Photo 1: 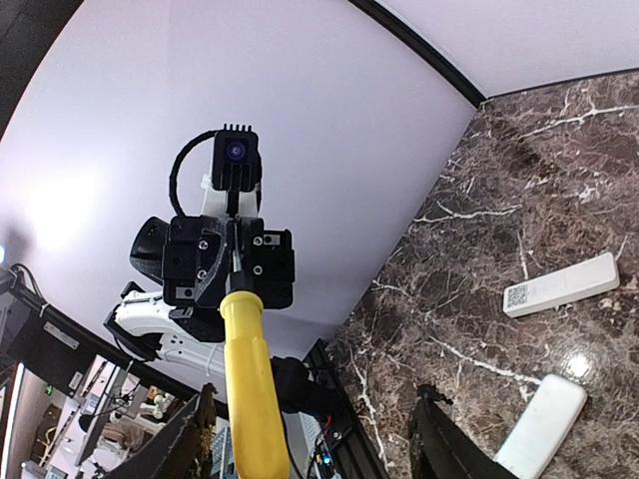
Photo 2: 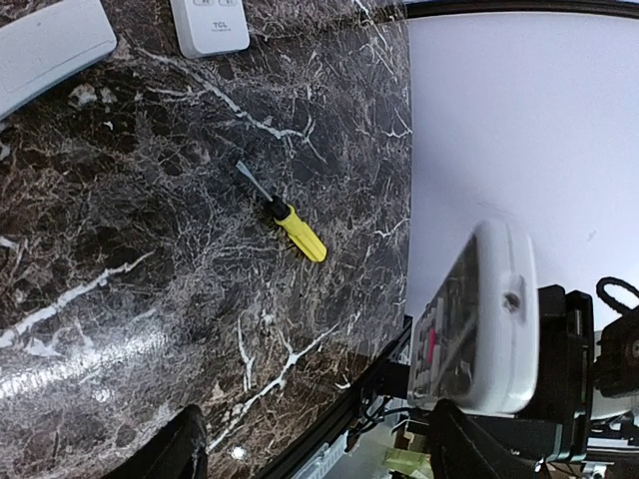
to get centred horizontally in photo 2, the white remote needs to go right.
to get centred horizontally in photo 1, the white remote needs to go left.
